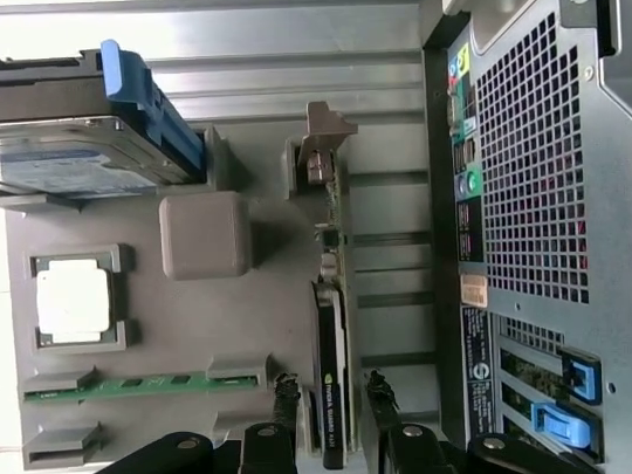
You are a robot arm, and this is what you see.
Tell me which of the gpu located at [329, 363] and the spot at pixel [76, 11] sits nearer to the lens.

Should be the gpu located at [329, 363].

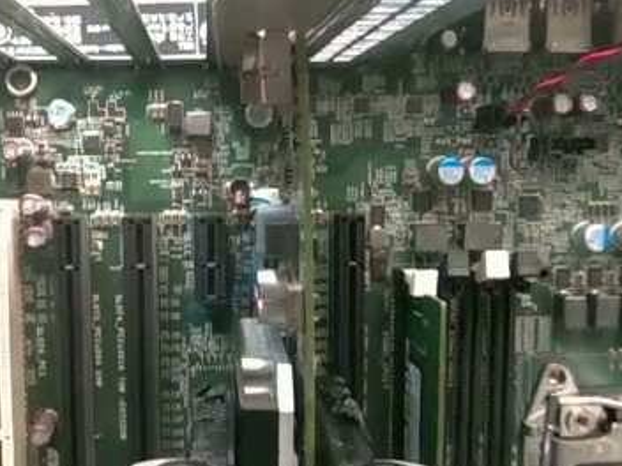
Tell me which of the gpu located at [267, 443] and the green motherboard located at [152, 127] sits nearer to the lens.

Should be the gpu.

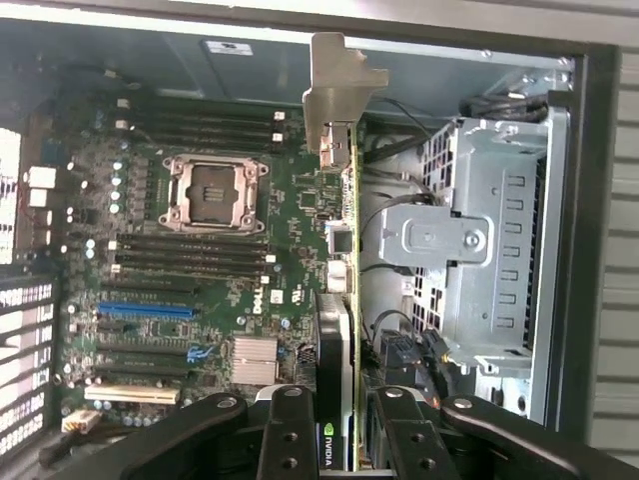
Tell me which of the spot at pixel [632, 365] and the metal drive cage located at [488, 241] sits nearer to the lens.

Should be the metal drive cage located at [488, 241].

